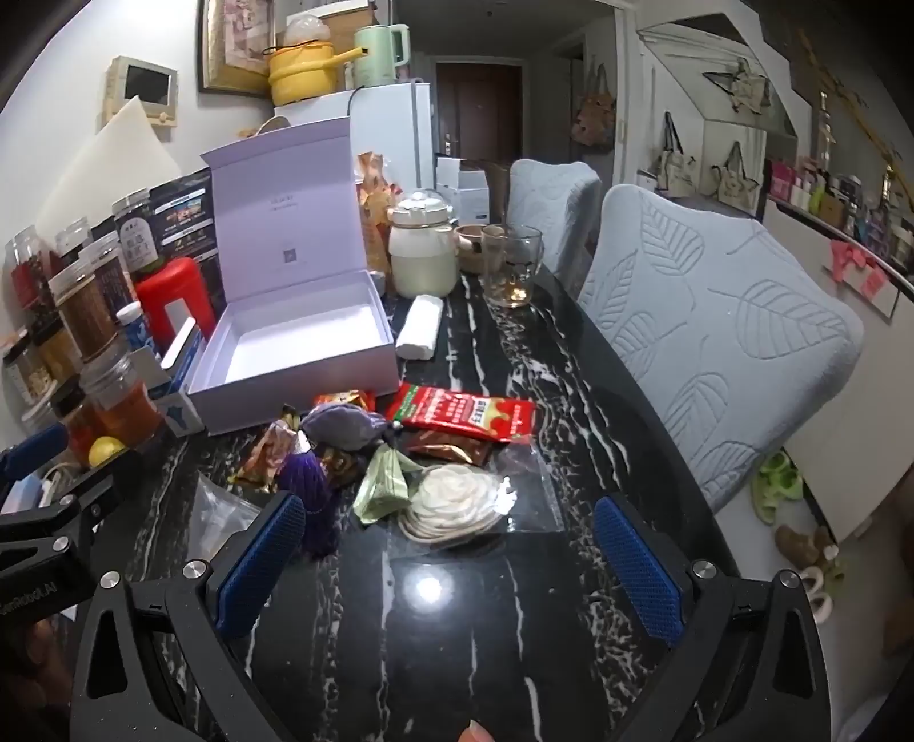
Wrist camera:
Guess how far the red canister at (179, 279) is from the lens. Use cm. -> 32.8 cm
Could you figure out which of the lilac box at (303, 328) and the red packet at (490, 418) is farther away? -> the lilac box
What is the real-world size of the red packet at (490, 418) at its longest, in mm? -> 135 mm
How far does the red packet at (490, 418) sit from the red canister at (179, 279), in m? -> 0.409 m
